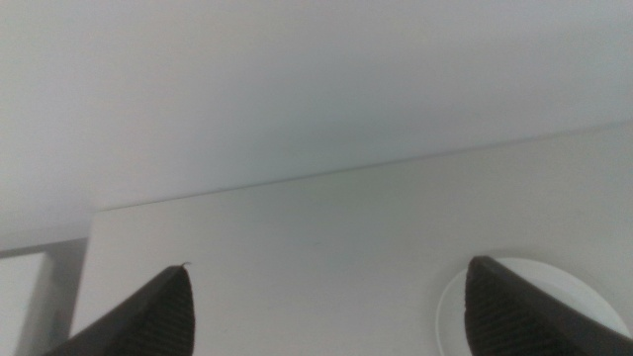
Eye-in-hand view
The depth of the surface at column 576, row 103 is 0.643 m.
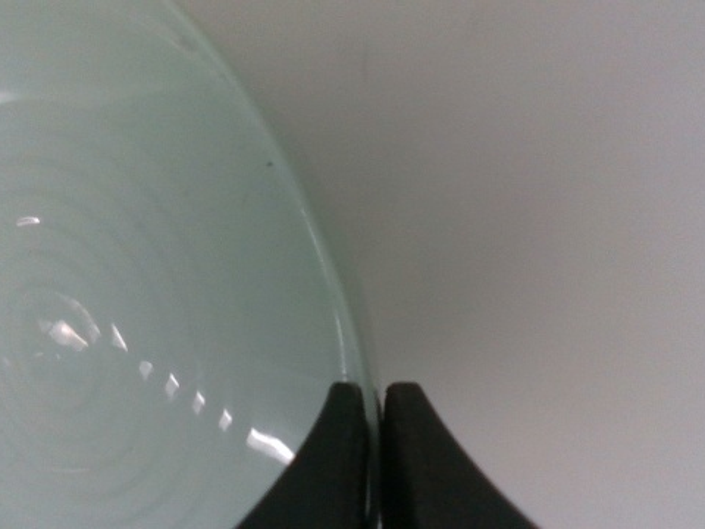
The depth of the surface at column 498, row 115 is 0.184 m.
